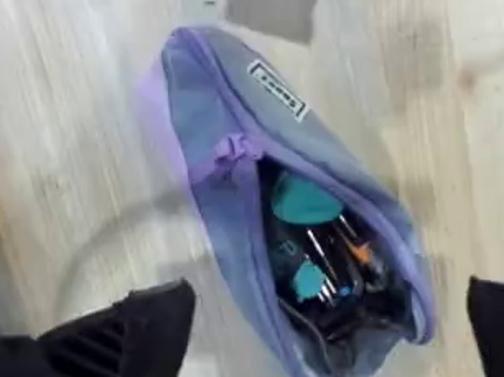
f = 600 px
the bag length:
8.3 inches
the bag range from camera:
13.5 inches
